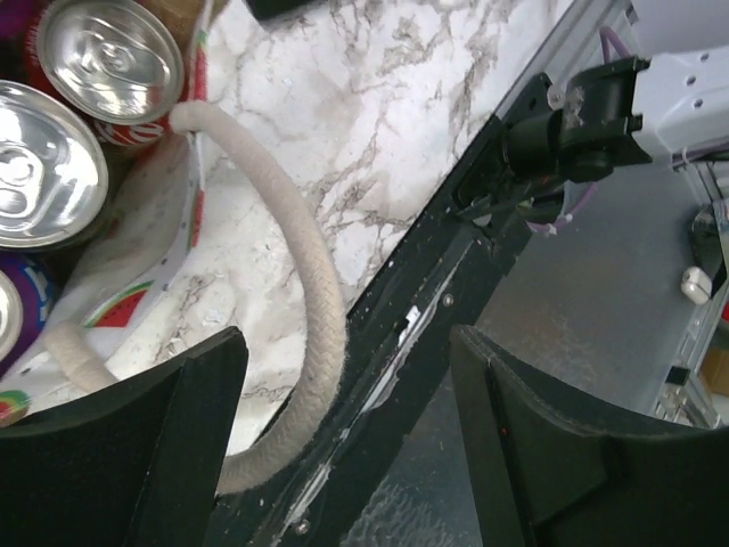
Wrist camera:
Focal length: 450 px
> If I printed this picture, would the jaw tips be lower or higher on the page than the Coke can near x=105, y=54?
lower
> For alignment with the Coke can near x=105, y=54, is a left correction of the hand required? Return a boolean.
true
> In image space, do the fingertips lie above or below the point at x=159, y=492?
above
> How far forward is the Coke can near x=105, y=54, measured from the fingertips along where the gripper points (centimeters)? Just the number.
11.0
